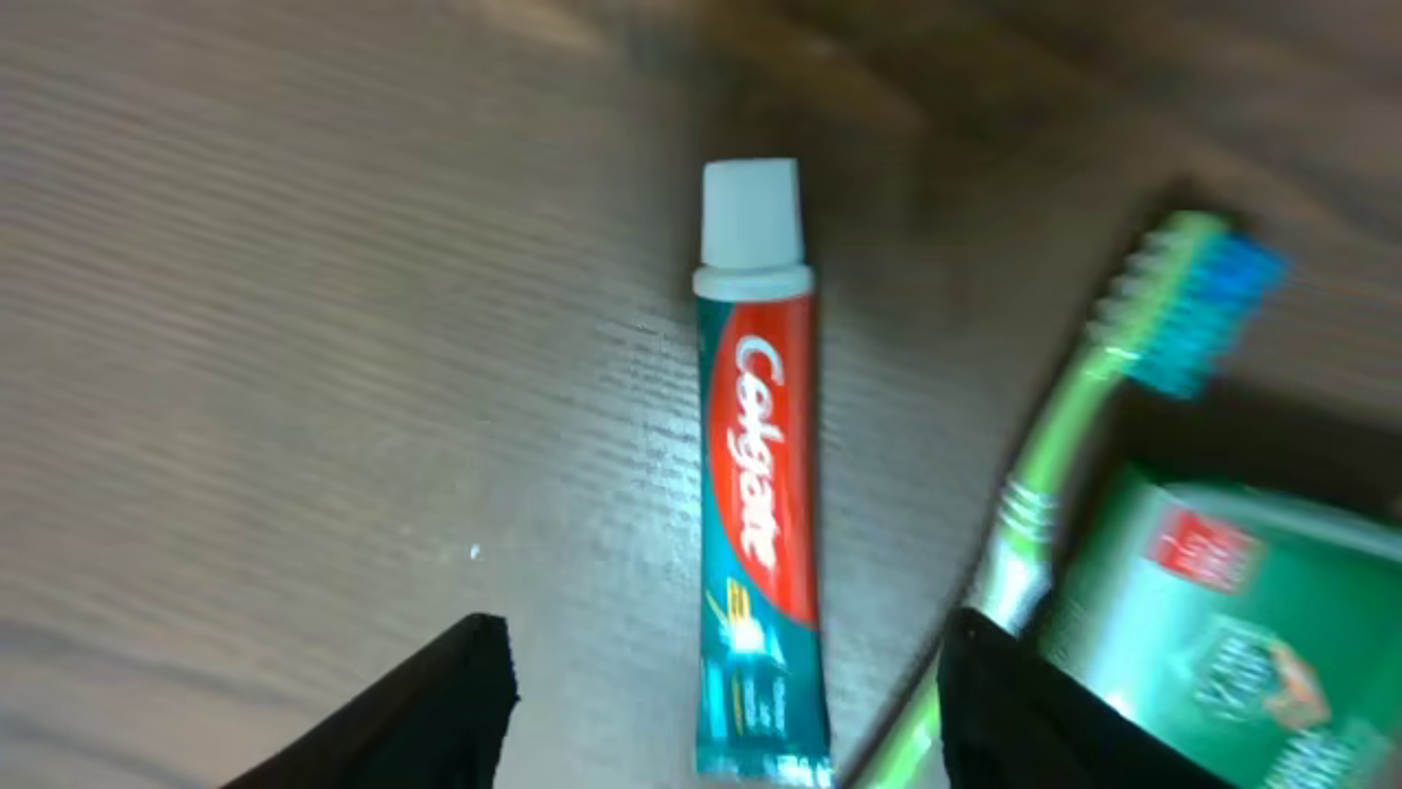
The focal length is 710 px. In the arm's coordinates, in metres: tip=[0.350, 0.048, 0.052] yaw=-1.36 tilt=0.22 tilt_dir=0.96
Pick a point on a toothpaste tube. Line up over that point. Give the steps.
Toothpaste tube: pixel (761, 715)
Going straight down, the gripper lands at: (736, 504)
Error right in the image ≈ 0.005 m
Error up in the image ≈ -0.056 m
Image right, in the arm's axes = (cos(yaw), sin(yaw)) = (cos(-1.36), sin(-1.36)) = (0.209, -0.978)
Image up, in the arm's axes = (-sin(yaw), cos(yaw)) = (0.978, 0.209)
Move = error right · image right + error up · image up = 0.005 · (0.209, -0.978) + (-0.056) · (0.978, 0.209) = (-0.054, -0.017) m
Goal = tip + move = (0.350, 0.048) + (-0.054, -0.017) = (0.296, 0.031) m
Distance to move = √((-0.054)² + (-0.017)²) = 0.057 m
Lined up already (within 0.02 m)? 0.057 ≥ 0.02, so no
